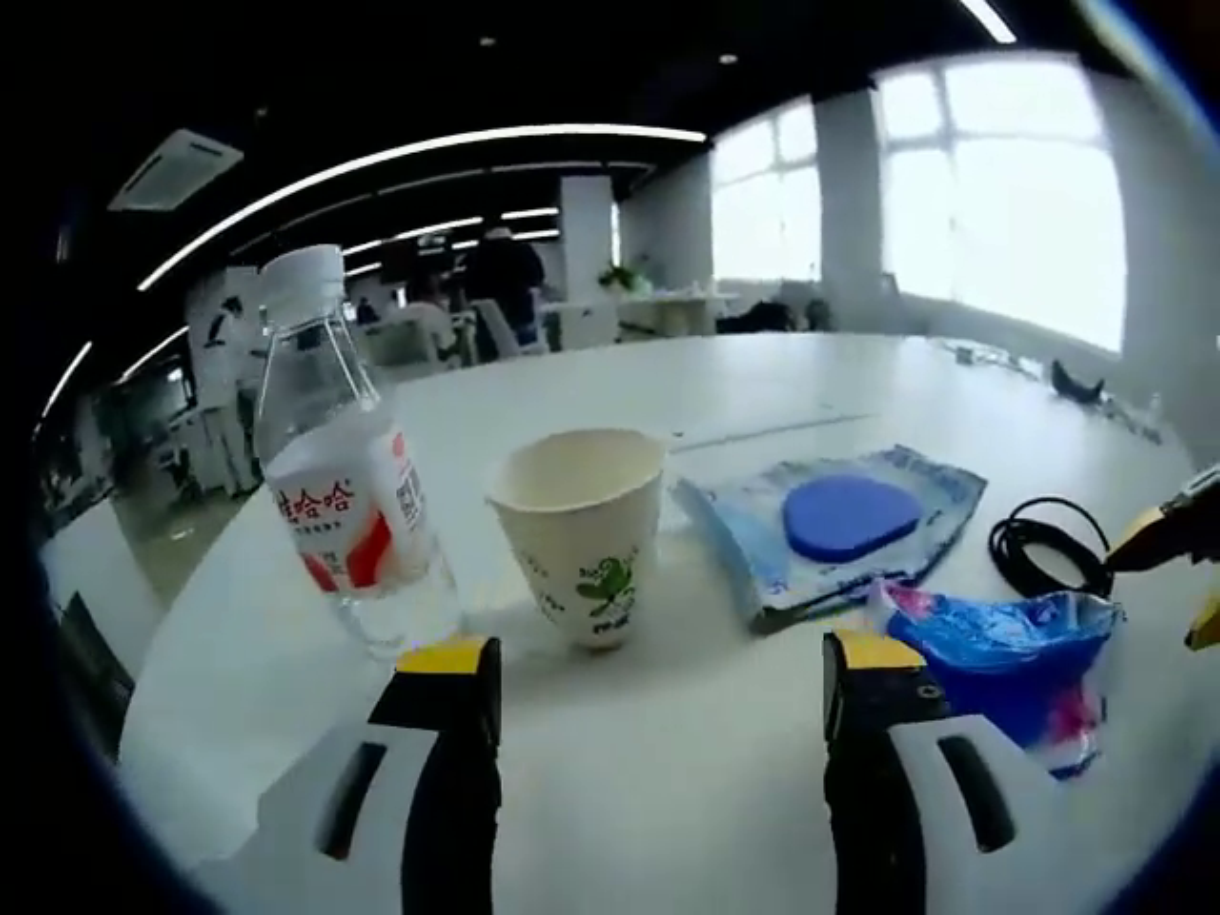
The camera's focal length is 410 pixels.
**Someone faces the lens and wants the bottle near 332,447. Starting from the blue tissue pack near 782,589, which way should they reach, their right or left?**
right

**If you slide a sheet of paper down over the printed photo from its top edge, which of the blue tissue pack or the bottle near 332,447 gets hidden first?**
the bottle

**If the wrist camera were aimed at the blue tissue pack, which way should it pan to aim at the bottle near 332,447, right or left?**
left

**In a re-render with exponential distance fog, which would show weaker contrast, the bottle near 332,447 or the blue tissue pack?**
the blue tissue pack

**If the arm drove the camera straight at either of the paper cup or the bottle near 332,447 at the same speed, which would leave less time to stop before impact?**
the bottle

